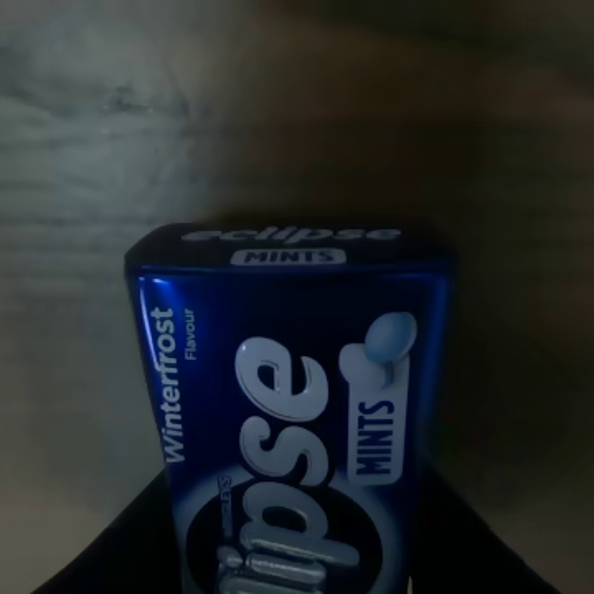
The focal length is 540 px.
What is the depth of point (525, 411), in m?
0.102
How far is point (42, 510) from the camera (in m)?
0.110
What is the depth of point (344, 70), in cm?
8.3
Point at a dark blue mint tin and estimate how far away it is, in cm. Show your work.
Pixel: (289, 314)
Edges: (154, 409), (431, 409)
Size in pixels = 431 − 154 = 277 px
Real size ≈ 3.4 cm
Distance = focal length × real size ÷ size in pixels = 540 × 3.4 ÷ 277 = 6.6 cm
